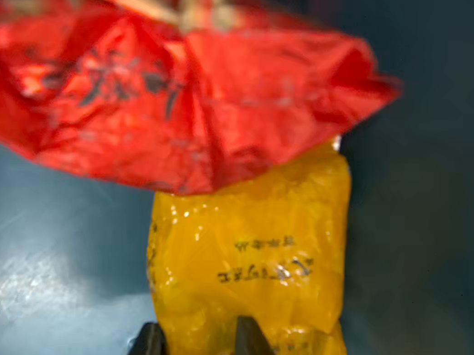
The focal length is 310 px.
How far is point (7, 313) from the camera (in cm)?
10.4
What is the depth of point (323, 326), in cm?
8.6
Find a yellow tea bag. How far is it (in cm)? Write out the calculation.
Position in the image: (250, 255)
Opposite edges: (151, 295), (343, 292)
Size in the image = √((343 - 151)² + (295 - 292)²) = 192 px
Physical size ≈ 5.5 cm
Distance from the camera = focal length · physical size / size in the image = 310 · 5.5 / 192 = 8.9 cm
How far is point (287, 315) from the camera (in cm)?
8.6
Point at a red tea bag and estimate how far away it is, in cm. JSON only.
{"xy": [131, 74], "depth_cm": 6.2}
